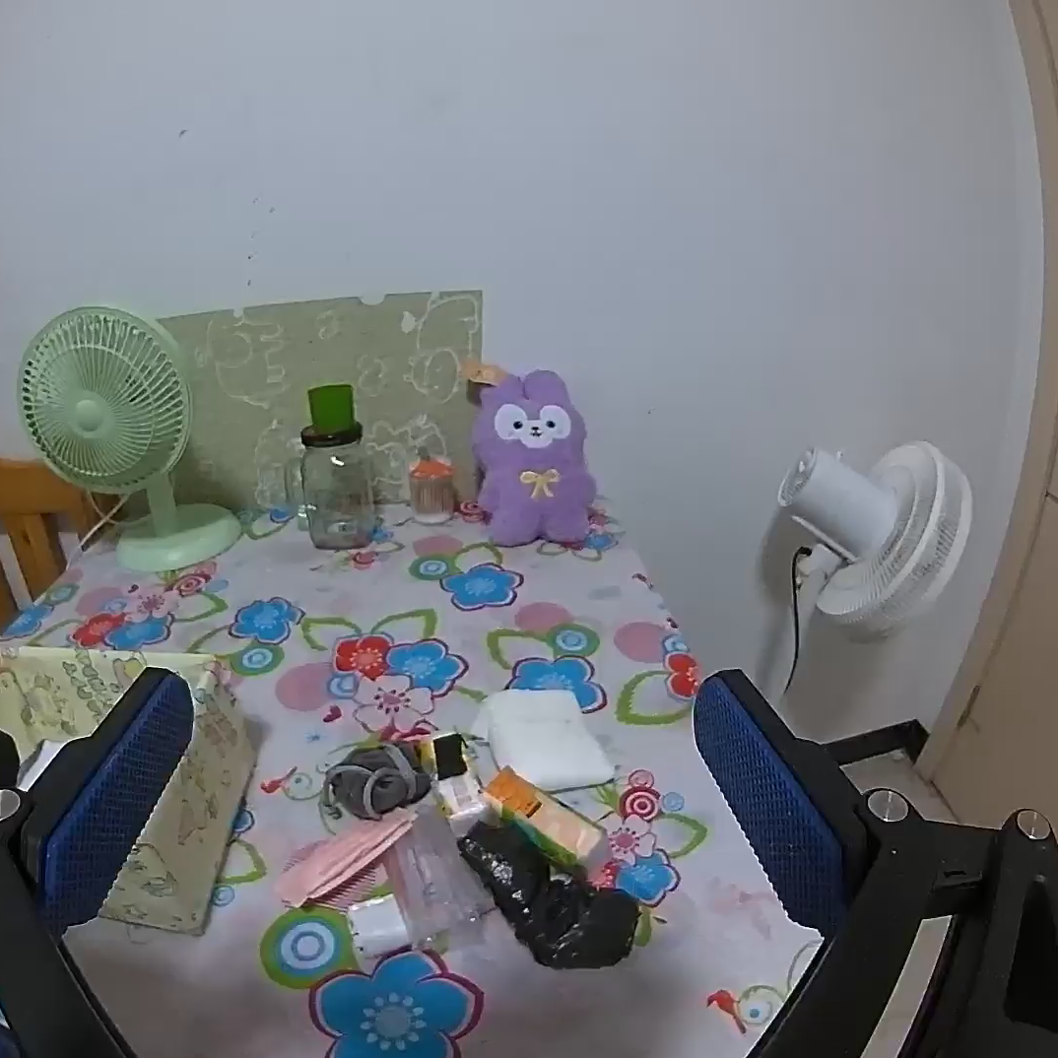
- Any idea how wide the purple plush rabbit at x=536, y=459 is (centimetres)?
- 13.2 centimetres
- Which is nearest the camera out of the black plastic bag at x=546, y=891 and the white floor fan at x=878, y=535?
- the black plastic bag
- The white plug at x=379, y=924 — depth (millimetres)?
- 255 millimetres
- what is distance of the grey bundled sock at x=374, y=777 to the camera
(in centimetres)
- 32.3 centimetres
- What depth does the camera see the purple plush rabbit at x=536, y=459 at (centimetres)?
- 68.2 centimetres
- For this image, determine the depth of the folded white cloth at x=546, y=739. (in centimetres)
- 37.1 centimetres
